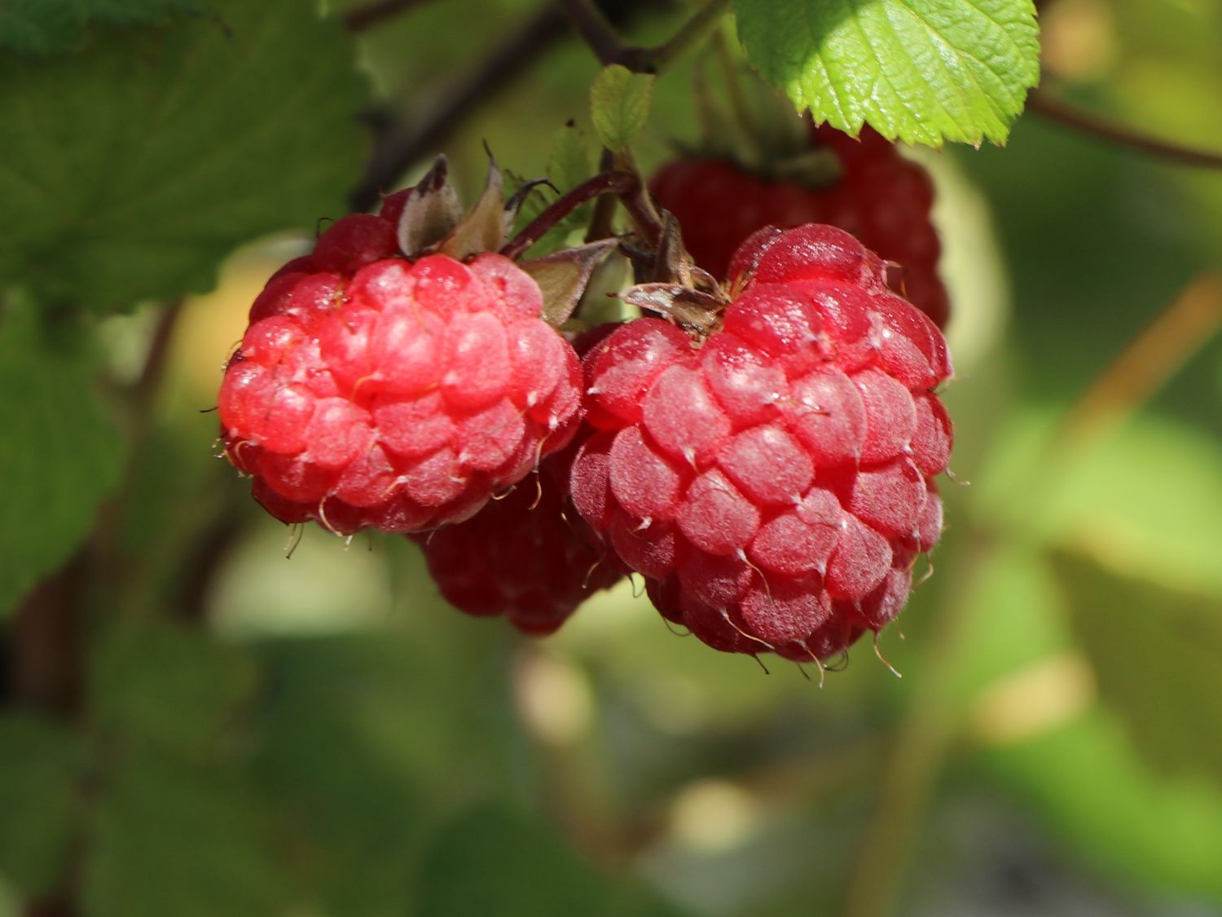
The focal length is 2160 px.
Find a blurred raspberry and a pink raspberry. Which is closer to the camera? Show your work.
Blurred raspberry: at (842, 203), depth ≈ 12.3 cm
Pink raspberry: at (775, 449), depth ≈ 10.0 cm
Compare the depths: 10.0 < 12.3
Answer: pink raspberry
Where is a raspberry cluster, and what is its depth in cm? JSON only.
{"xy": [610, 433], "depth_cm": 10.4}
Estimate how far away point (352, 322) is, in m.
0.100
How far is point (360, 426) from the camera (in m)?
0.100
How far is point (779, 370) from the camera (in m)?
0.101
